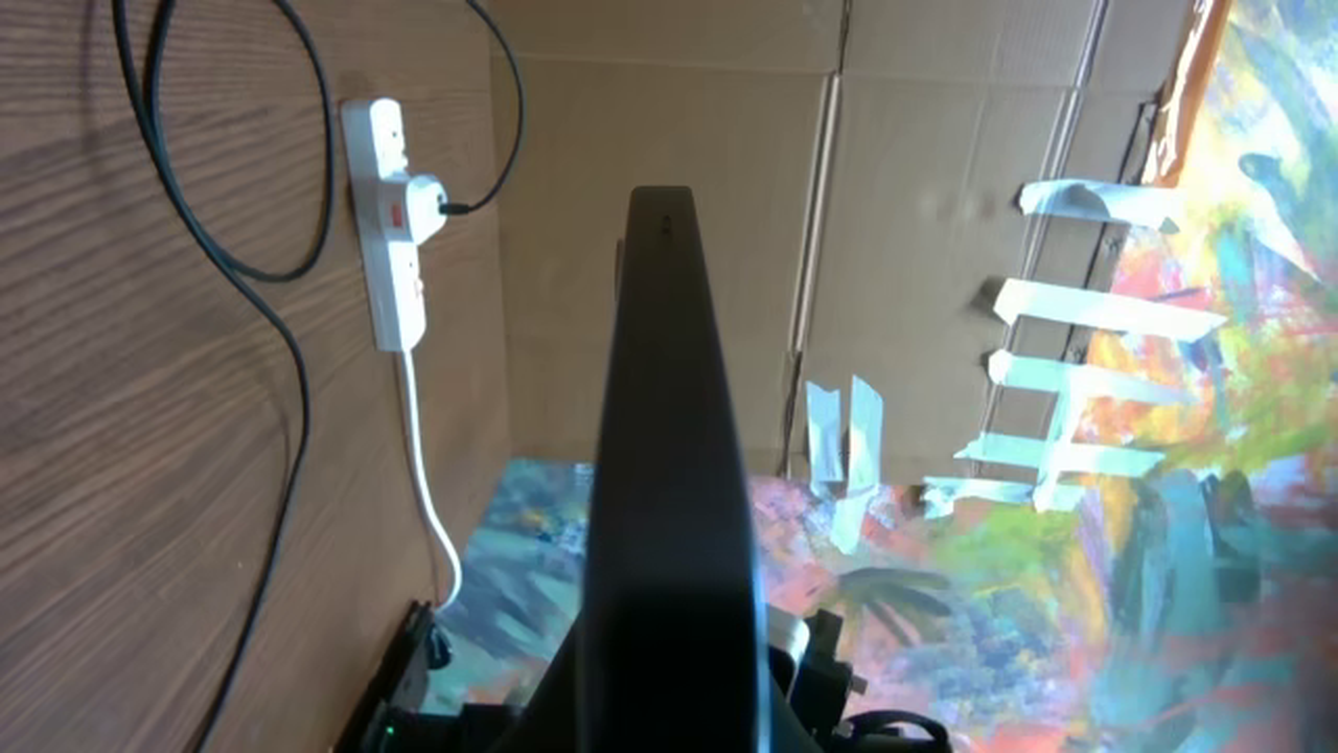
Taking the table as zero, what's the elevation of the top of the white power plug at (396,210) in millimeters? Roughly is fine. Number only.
56
